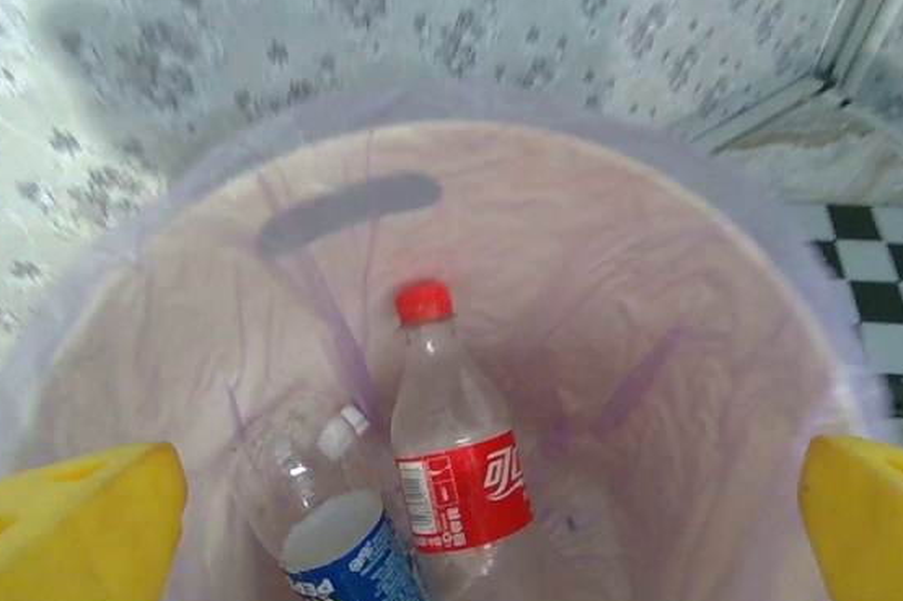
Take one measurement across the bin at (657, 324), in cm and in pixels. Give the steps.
Actual size ≈ 27.1 cm
Edges: (12, 355), (861, 355)
Size in pixels = 861 − 12 = 849 px
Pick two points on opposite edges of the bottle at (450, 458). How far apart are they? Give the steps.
Actual size ≈ 5.9 cm
Edges: (399, 469), (516, 445)
Size in pixels = √((516 − 399)² + (469 − 445)²) = 119 px
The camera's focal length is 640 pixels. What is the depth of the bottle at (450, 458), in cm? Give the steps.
Depth = focal length × actual size / size in pixels = 640 × 5.9 / 119 = 31.7 cm
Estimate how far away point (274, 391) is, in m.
0.338
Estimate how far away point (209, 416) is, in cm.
29.9
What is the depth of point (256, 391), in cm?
32.6
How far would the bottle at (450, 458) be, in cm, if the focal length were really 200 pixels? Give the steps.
Depth = focal length × actual size / size in pixels = 200 × 5.9 / 119 = 9.9 cm
